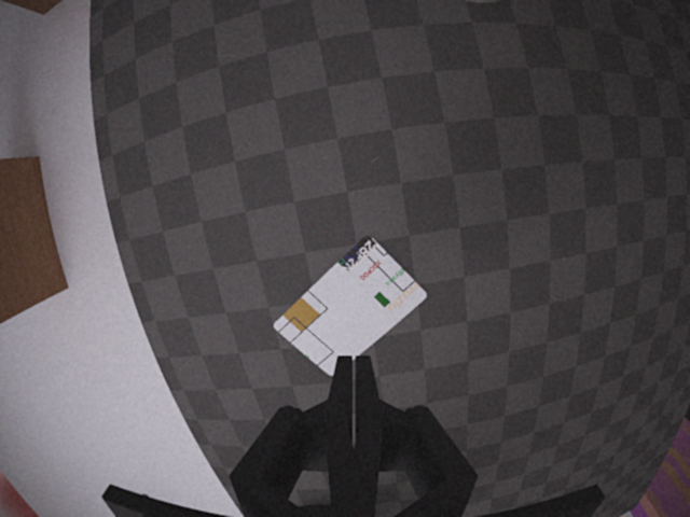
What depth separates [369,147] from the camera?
181 mm

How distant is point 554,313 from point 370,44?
0.695 feet

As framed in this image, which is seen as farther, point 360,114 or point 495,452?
point 495,452

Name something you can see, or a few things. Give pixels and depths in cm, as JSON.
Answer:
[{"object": "card", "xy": [350, 306], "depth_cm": 20.5}]

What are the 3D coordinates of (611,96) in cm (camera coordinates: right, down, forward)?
(18.3, -11.1, 16.0)

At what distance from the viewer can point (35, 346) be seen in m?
1.128

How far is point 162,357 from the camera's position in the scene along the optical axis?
0.226 metres

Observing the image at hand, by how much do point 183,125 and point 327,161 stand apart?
95 mm

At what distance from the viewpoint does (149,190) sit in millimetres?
193

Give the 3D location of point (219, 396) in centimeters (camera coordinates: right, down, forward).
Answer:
(-9.7, 10.7, 23.2)

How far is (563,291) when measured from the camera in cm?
19.7

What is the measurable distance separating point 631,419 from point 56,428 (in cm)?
242.5

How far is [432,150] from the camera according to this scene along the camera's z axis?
0.180 metres

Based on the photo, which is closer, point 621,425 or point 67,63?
point 621,425

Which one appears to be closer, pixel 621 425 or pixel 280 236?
pixel 280 236

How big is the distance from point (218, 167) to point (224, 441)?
221mm

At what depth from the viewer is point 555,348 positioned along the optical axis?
208mm

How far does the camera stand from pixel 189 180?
0.625ft
